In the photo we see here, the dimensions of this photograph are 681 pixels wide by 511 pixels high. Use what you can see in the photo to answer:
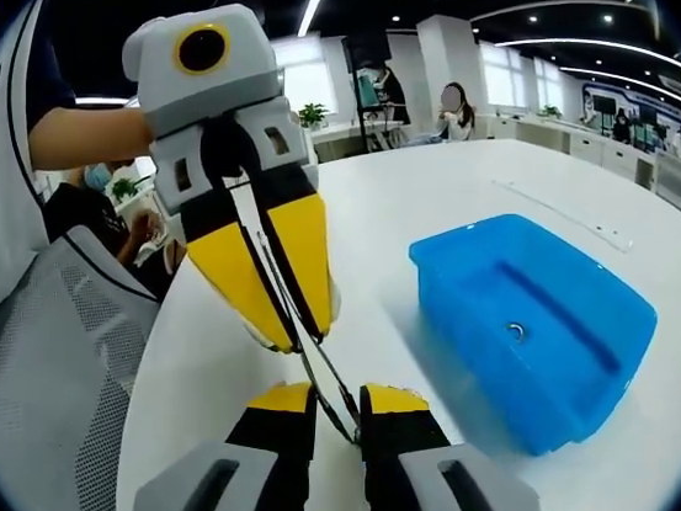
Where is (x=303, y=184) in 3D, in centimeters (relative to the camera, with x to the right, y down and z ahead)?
(-1.4, -2.8, 9.8)

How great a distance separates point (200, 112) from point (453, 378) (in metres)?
0.215

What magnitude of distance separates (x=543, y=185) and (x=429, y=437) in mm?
537

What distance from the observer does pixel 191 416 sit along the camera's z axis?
13.7cm

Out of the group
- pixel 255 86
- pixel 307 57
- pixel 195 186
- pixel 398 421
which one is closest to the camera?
pixel 398 421

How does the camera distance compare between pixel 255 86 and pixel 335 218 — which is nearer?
pixel 255 86

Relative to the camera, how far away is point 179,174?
3.90 inches

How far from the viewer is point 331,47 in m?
3.354

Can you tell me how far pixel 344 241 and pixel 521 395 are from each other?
25.5 centimetres

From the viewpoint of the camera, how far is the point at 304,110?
2897 millimetres

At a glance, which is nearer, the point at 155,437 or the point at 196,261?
the point at 196,261

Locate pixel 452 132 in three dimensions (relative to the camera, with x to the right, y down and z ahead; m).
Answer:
(0.941, -1.054, 1.884)

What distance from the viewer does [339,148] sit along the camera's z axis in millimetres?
2389

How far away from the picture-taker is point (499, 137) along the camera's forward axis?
254.5cm

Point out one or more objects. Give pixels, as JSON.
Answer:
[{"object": "tweezers", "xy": [347, 426]}]

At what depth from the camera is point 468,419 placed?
4.46 inches

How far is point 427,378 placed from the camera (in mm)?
145

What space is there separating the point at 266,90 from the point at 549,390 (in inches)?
8.10
